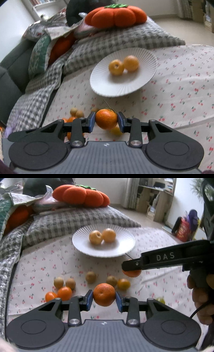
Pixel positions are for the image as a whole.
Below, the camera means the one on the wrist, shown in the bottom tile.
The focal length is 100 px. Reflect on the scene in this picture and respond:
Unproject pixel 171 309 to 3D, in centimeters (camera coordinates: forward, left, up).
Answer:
(6.7, -5.9, -3.5)

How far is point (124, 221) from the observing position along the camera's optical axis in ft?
1.531

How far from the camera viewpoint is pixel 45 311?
6.6 cm

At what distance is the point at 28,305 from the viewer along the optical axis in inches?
7.54

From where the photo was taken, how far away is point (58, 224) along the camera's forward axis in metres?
0.369

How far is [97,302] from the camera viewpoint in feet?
0.423

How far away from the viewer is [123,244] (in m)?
0.333

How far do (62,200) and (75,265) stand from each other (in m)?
0.419

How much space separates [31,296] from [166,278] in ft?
1.338

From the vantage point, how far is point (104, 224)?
15.45 inches

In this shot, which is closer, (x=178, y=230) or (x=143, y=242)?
(x=143, y=242)

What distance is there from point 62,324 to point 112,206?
8.476ft

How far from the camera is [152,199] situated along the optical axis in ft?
4.693

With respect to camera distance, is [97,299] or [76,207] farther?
[76,207]

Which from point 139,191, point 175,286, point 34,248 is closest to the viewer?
point 175,286

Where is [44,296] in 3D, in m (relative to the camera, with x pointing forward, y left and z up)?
(0.217, 0.154, -0.069)

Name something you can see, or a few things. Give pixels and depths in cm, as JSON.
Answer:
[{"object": "mandarin", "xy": [104, 294], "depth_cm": 12.7}]

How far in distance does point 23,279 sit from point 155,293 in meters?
0.401
